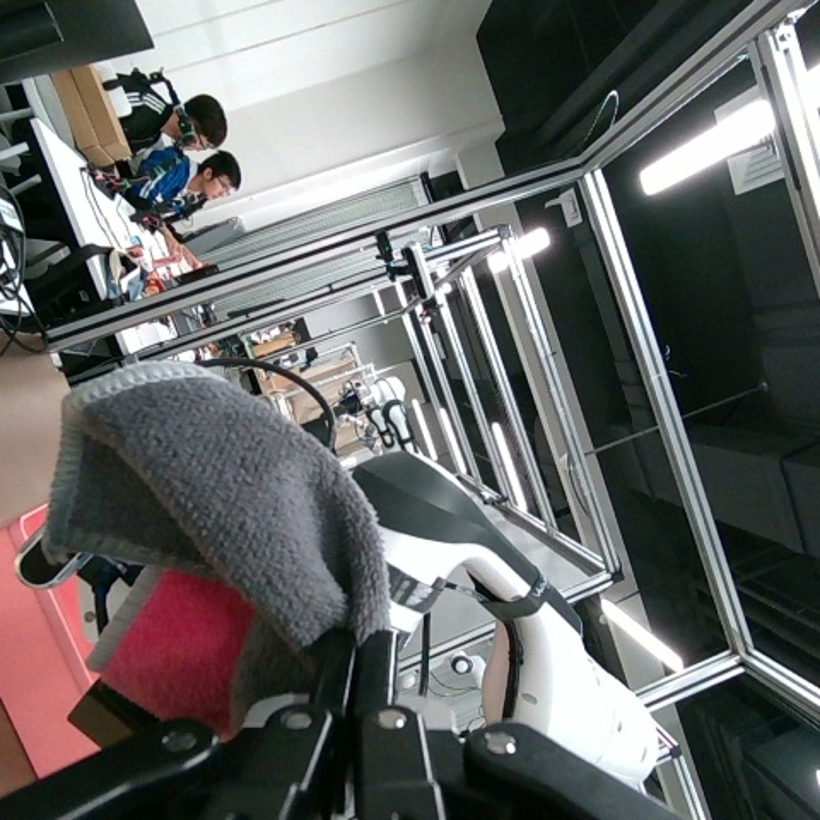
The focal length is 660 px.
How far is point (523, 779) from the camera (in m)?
0.099
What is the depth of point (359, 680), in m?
0.135
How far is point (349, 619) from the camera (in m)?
0.154
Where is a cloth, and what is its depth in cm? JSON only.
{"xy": [181, 474], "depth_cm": 15.0}
